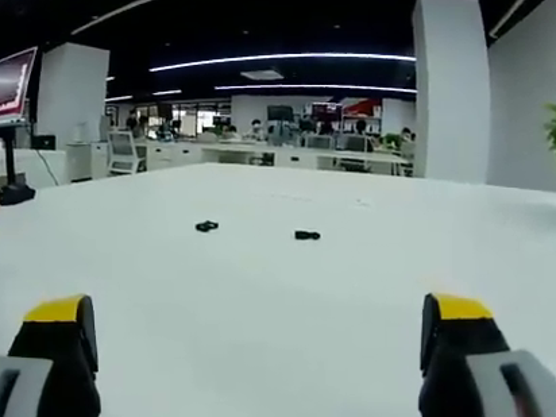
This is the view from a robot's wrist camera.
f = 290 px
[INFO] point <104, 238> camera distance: 31.6cm
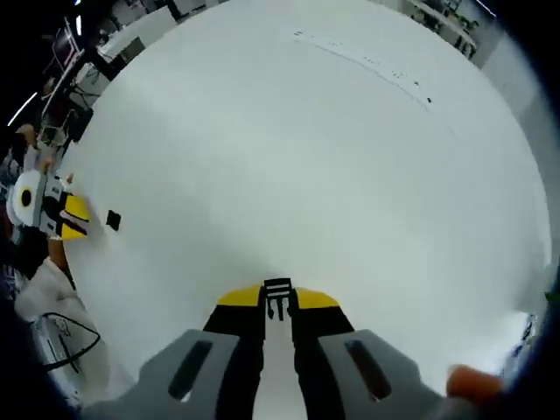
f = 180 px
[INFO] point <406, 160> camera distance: 14.8cm
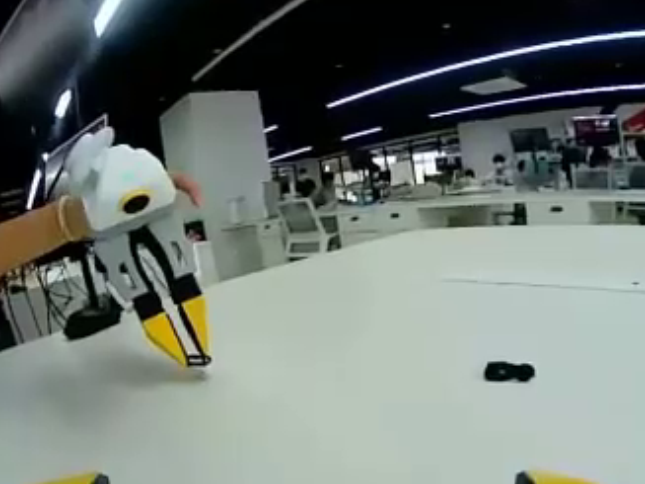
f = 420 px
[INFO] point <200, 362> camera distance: 32.6cm
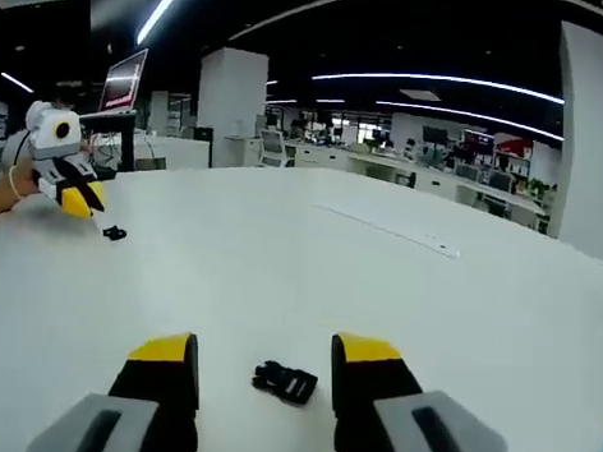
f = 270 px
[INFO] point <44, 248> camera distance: 19.8cm
